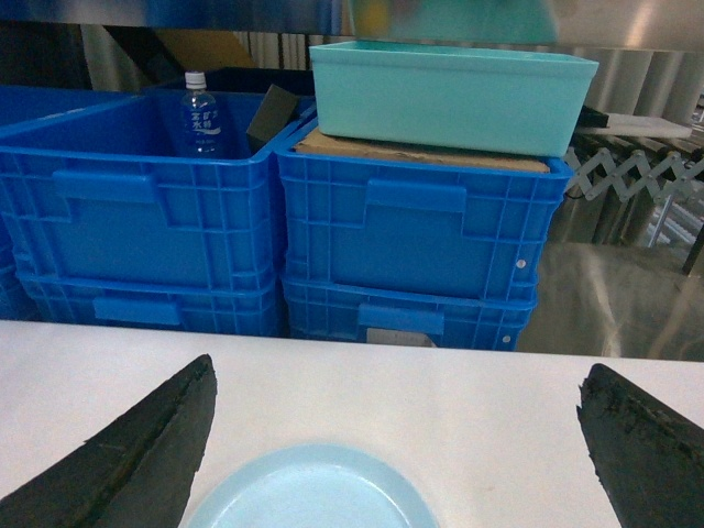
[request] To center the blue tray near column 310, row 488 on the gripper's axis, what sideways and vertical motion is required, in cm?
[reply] 5.0 centimeters to the left, 25.8 centimeters down
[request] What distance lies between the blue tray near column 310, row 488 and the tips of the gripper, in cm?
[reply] 29.9 centimeters
